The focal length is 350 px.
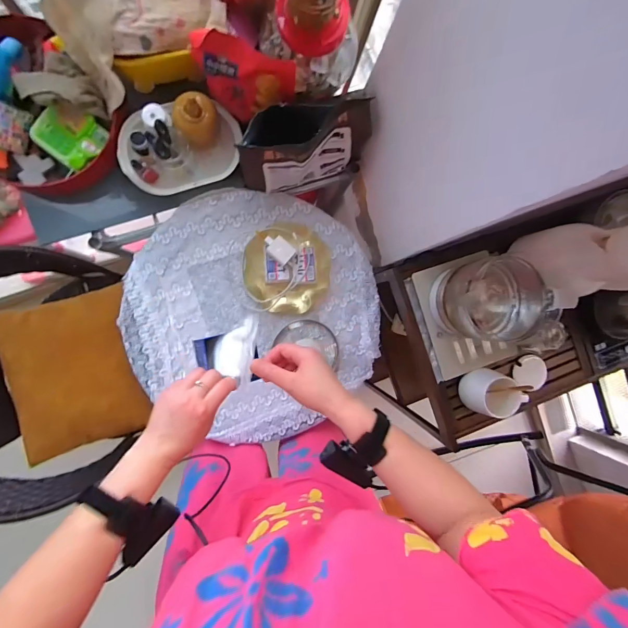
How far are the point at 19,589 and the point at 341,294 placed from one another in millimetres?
674

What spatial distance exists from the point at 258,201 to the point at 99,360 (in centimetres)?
52.2

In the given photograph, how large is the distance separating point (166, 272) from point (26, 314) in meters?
0.342

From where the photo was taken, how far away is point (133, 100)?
744 millimetres

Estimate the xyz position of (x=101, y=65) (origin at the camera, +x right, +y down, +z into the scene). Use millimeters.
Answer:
(-389, -454, 635)

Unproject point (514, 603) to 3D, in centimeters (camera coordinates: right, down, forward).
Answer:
(14.7, 21.3, 25.5)

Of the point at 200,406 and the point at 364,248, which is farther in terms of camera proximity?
the point at 364,248

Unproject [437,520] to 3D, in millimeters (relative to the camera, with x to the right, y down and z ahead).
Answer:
(143, 239, 401)

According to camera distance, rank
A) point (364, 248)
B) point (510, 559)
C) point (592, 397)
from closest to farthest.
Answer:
point (510, 559) < point (364, 248) < point (592, 397)

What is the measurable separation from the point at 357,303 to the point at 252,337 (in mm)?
397

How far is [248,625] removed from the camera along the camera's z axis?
0.792 feet

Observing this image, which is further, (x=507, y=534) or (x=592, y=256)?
(x=592, y=256)

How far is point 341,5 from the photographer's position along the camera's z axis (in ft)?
1.807

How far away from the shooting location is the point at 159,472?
1.342 feet

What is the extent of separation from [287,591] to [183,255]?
66.3 centimetres

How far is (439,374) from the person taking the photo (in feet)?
2.376

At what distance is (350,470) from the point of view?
449 millimetres

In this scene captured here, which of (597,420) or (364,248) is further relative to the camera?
(597,420)

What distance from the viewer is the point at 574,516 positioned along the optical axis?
2.796 ft

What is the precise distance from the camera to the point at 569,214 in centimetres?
75.4

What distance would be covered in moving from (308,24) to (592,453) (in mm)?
1694

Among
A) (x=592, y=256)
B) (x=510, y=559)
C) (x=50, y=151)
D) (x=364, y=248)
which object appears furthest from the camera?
(x=364, y=248)

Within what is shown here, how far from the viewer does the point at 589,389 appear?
1.408m
